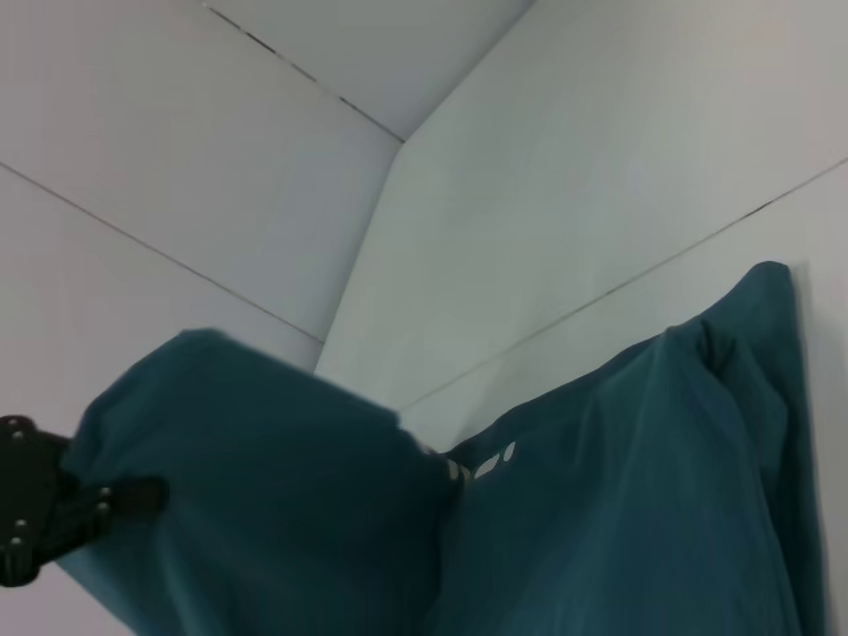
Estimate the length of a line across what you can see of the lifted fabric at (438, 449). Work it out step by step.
Physical size ≈ 35.1 cm
Edge pixels: (68, 449), (811, 449)
Apparent size = 811 - 68 = 743 px
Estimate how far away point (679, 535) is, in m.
0.339
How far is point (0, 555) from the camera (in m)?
0.376
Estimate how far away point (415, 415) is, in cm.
69.3
